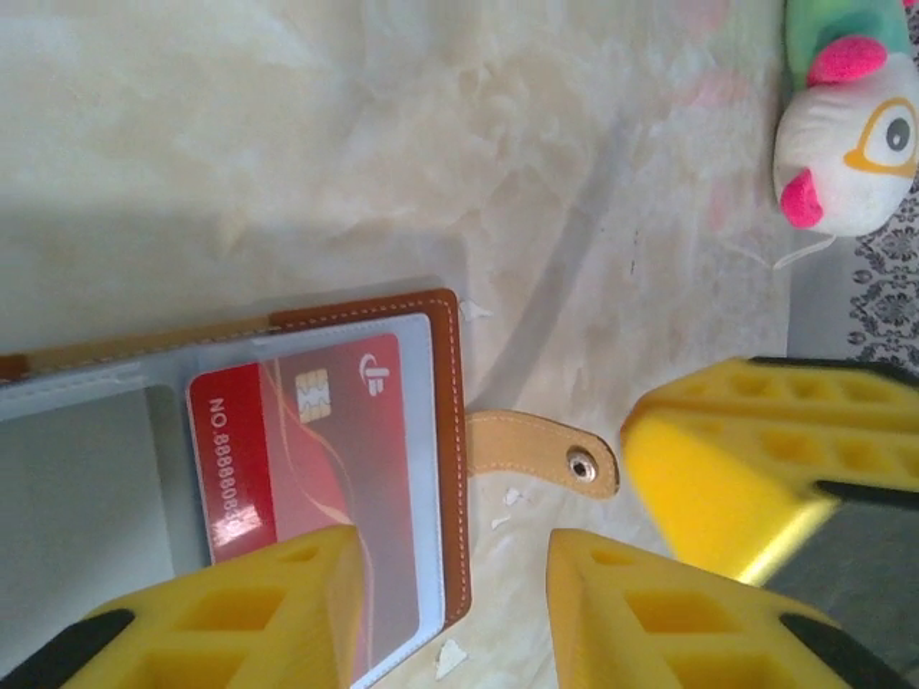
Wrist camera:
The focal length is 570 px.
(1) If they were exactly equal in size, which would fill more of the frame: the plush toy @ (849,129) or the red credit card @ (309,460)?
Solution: the red credit card
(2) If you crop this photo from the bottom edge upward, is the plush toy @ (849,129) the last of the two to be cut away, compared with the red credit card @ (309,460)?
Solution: yes
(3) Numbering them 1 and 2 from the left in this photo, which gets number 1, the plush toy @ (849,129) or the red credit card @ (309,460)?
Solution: the red credit card
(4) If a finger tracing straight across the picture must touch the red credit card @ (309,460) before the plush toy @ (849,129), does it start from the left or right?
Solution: left
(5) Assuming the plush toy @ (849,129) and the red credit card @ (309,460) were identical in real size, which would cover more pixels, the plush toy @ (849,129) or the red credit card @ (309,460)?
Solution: the red credit card
